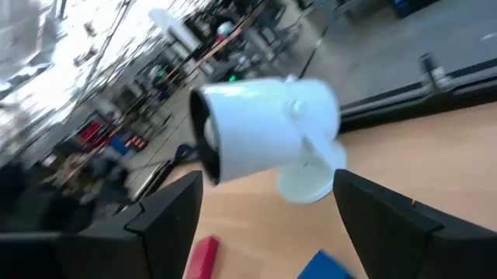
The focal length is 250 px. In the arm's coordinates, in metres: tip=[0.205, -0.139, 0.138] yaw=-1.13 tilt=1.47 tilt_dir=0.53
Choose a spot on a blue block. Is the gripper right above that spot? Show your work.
Blue block: at (323, 267)
Going straight down, the gripper lands: below the picture
Offset right in the picture ≈ -0.046 m
Offset up in the picture ≈ 0.054 m
Picture right, in the arm's axes = (cos(yaw), sin(yaw)) = (cos(-1.13), sin(-1.13)) = (0.427, -0.904)
Picture up, in the arm's axes = (-sin(yaw), cos(yaw)) = (0.904, 0.427)
Move = offset right × picture right + offset up × picture up = -0.046 × (0.427, -0.904) + 0.054 × (0.904, 0.427) = (0.029, 0.065) m
New position = tip + move = (0.205, -0.139) + (0.029, 0.065) = (0.234, -0.074) m
Distance to move = √(0.029² + 0.065²) = 0.071 m
Lined up (within 0.02 m)? 0.071 ≥ 0.02, so no
